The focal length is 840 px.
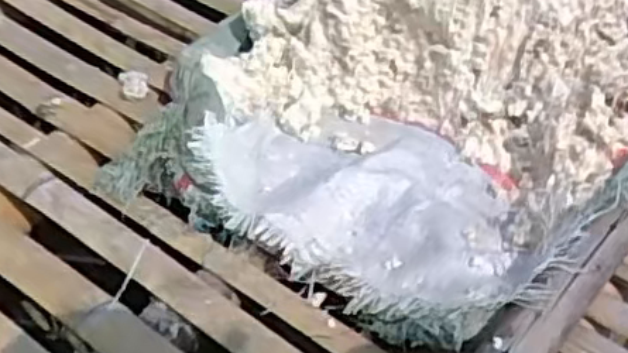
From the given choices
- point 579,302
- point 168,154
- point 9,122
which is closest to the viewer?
point 579,302

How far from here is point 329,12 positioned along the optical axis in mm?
1036

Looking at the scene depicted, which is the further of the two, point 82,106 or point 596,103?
point 82,106

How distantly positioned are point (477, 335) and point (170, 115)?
1.453 feet

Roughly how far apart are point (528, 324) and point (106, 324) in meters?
0.388

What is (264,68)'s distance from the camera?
1069mm

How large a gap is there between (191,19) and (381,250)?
21.12 inches

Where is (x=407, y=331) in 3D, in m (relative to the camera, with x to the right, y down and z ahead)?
(0.082, 0.135, 0.738)

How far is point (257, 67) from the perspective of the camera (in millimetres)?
1068

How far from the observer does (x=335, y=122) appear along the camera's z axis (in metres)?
1.035

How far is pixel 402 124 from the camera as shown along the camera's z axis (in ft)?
3.360

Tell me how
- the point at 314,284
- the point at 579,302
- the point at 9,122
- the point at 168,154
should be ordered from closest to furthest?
the point at 579,302, the point at 314,284, the point at 168,154, the point at 9,122

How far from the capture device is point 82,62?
1149 mm

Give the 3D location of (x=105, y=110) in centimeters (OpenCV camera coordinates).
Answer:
(-25.5, -8.2, 107.6)

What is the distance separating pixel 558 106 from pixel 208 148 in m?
0.390

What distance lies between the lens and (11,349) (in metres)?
0.796

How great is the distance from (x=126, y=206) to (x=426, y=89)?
14.57 inches

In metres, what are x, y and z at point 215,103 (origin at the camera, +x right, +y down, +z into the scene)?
(-0.106, -0.080, 0.935)

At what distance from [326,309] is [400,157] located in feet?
0.728

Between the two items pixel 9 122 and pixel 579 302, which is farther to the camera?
pixel 9 122

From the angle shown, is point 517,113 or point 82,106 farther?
point 82,106

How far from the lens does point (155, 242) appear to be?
34.85 inches

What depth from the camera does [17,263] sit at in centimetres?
87.4
